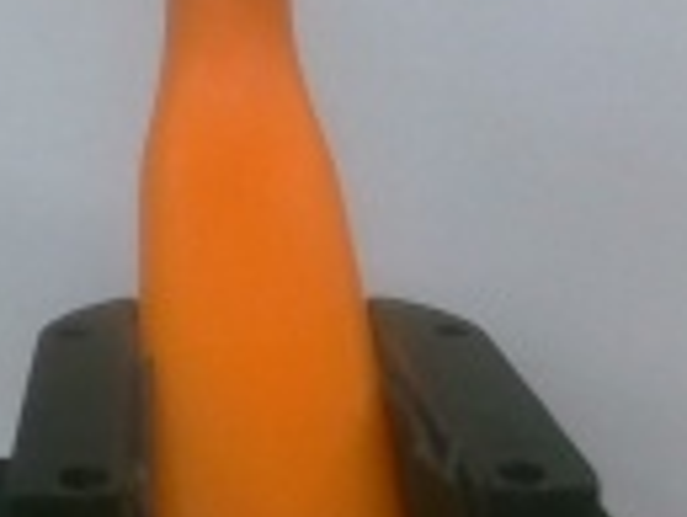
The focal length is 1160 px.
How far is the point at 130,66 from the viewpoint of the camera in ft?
0.83

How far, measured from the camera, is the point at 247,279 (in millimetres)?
90

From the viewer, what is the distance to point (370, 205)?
0.23 metres

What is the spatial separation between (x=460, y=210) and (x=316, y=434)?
0.459ft

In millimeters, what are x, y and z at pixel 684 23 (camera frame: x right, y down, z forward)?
(74, -52, 277)

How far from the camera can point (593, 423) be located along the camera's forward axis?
19.1 centimetres

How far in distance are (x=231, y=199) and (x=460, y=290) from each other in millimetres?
122

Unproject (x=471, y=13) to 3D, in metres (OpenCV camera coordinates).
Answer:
(0.027, -0.055, 0.275)

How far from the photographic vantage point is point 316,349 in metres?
0.09

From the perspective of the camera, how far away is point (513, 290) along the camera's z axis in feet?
0.69

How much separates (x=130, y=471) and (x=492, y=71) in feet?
0.64

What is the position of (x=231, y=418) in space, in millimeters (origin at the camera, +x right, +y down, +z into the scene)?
(-9, 12, 88)

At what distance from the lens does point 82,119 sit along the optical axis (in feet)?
0.78

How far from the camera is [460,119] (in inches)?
9.69

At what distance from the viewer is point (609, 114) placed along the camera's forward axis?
0.25 metres
